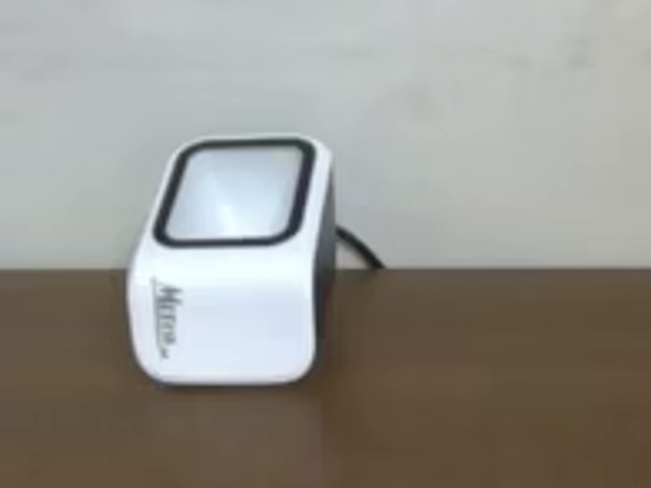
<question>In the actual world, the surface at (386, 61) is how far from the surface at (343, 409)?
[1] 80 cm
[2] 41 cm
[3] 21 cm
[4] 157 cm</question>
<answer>3</answer>
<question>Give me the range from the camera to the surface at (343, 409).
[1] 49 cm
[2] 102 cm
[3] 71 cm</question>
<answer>1</answer>
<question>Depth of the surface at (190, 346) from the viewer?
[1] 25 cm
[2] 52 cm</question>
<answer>2</answer>
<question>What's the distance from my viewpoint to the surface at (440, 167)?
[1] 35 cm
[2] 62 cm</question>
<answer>2</answer>
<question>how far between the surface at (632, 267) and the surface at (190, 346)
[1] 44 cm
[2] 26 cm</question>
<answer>2</answer>
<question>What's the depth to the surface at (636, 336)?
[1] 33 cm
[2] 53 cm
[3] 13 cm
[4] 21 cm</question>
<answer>2</answer>
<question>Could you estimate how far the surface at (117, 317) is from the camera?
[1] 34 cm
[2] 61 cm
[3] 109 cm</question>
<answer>2</answer>
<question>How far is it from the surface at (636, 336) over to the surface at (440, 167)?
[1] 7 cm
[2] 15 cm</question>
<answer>2</answer>
